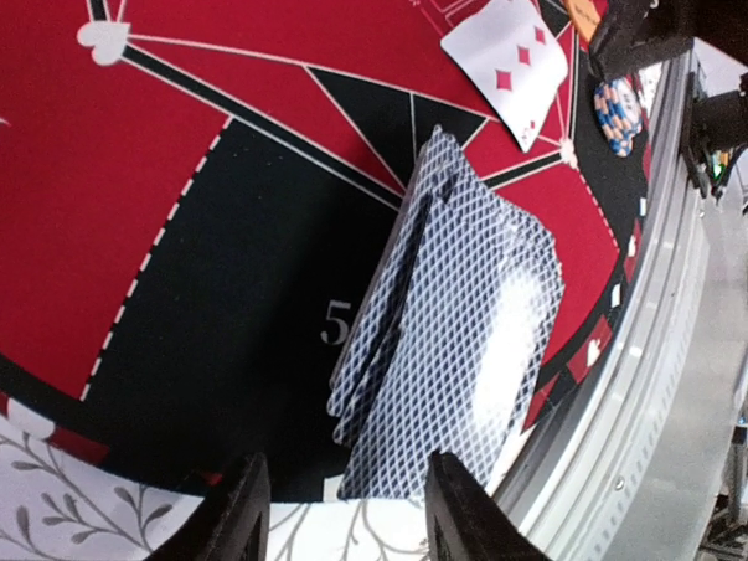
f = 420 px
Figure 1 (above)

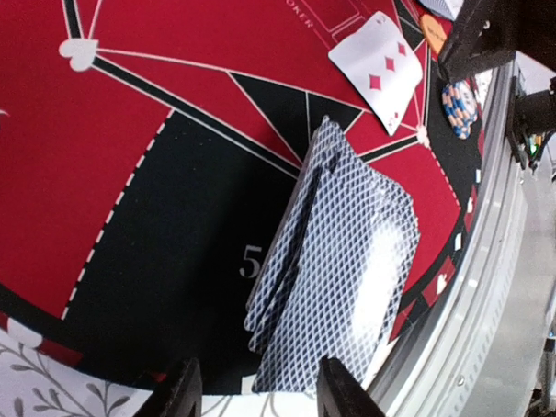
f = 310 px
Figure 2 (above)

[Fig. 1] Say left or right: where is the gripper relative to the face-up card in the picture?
left

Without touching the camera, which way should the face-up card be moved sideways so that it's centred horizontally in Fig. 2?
left

